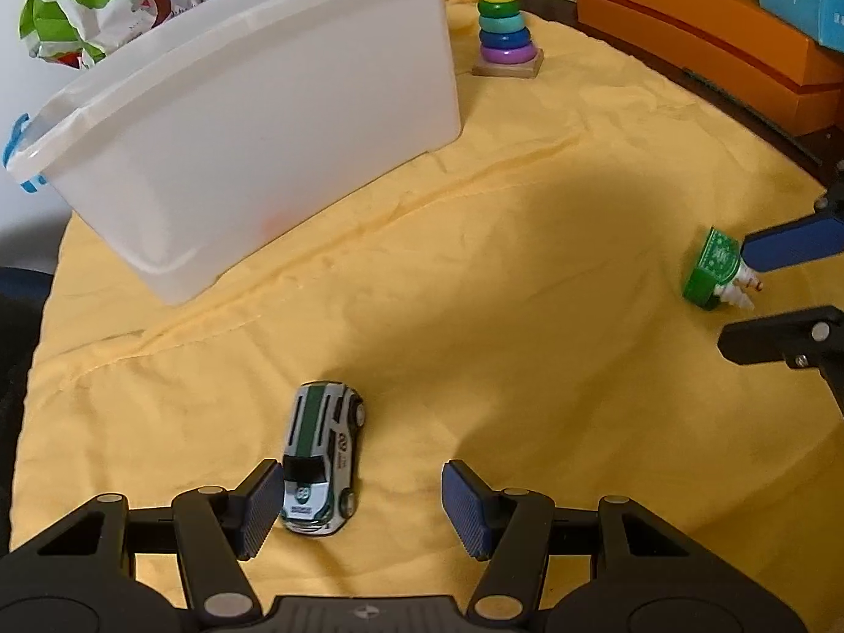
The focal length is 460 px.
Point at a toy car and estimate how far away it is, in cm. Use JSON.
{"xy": [330, 411], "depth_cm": 17.6}
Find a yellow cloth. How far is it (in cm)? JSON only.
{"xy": [493, 292], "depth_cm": 20.7}
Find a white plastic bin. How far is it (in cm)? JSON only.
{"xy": [245, 115], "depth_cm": 20.0}
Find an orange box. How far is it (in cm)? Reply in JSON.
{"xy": [643, 18], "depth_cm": 30.5}
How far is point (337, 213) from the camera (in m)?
0.268
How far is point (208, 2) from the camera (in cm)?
25.8
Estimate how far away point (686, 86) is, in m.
0.287
